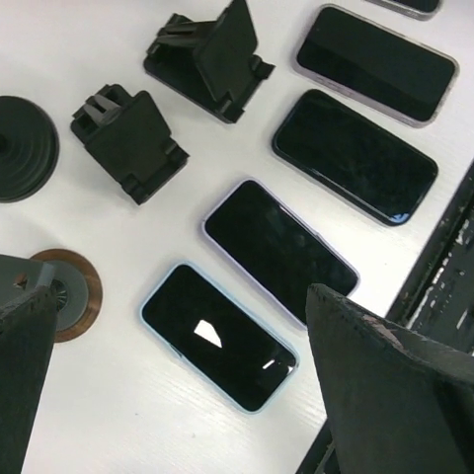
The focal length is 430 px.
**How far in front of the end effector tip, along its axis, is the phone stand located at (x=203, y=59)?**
0.254 m

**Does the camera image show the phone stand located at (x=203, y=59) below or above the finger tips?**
above

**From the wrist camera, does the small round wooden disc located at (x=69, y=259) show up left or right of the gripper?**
left

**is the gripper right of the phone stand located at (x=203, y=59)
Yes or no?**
no

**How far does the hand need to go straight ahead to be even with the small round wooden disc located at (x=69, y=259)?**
0.177 m

